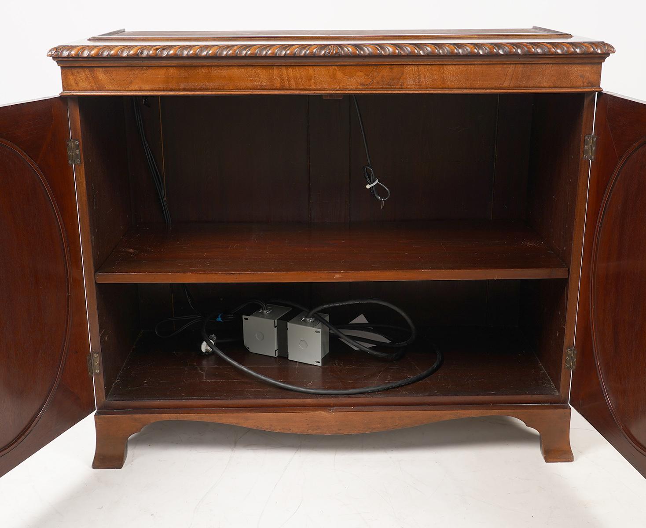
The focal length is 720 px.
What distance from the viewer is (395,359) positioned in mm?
1889

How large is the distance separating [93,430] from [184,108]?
34.9 inches

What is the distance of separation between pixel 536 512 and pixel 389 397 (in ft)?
1.32

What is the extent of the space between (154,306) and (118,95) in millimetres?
797

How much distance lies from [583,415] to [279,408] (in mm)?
688

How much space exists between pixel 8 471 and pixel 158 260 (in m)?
0.56

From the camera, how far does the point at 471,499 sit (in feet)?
5.14

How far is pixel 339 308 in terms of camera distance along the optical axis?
214 centimetres

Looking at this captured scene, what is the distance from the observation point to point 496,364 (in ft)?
6.15

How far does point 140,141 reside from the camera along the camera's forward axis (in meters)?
1.97

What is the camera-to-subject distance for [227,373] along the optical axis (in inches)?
72.9

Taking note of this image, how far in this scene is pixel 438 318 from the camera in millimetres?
2137

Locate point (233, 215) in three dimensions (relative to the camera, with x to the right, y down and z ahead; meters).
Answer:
(-0.25, -0.14, 2.04)

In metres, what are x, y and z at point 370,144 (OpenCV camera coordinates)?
(0.13, -0.33, 2.00)

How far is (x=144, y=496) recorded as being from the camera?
5.20ft

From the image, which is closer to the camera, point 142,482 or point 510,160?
point 142,482

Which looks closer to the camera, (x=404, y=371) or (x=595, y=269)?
(x=595, y=269)

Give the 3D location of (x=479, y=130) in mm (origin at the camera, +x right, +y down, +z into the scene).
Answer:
(431, -368, 1996)

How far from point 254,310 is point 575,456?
960mm

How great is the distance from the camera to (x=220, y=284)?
6.94 ft
